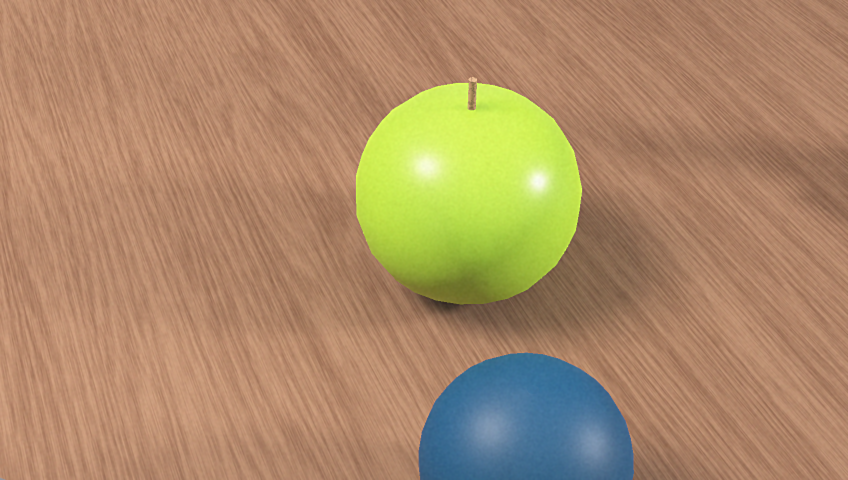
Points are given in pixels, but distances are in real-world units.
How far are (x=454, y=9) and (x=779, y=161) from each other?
16.5 centimetres

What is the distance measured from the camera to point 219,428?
327 millimetres

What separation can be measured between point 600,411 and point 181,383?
136 millimetres

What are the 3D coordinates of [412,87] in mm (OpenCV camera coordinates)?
(-5, -63, 460)

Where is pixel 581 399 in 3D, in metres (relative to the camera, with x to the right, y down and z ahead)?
(0.038, 0.038, 0.269)

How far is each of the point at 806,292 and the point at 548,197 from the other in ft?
0.342

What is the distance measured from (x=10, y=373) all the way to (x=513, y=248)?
0.158 meters

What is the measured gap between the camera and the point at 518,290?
0.346 meters

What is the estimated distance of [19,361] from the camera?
1.134 ft

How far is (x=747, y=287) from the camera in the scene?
0.373 m

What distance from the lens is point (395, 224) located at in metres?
0.331

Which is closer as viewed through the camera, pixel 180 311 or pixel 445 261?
pixel 445 261

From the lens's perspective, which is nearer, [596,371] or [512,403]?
[512,403]

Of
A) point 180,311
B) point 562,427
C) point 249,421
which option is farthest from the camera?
point 180,311

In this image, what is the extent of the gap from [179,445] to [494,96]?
140 mm

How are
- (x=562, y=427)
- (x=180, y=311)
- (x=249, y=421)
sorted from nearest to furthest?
(x=562, y=427) → (x=249, y=421) → (x=180, y=311)

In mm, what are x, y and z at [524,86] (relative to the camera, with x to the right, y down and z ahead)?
(42, -63, 462)

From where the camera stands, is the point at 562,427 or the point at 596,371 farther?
the point at 596,371

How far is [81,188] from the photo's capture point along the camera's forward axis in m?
0.409

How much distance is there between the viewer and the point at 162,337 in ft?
1.161

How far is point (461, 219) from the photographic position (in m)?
0.322

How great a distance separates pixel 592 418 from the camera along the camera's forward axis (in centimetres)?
26.7
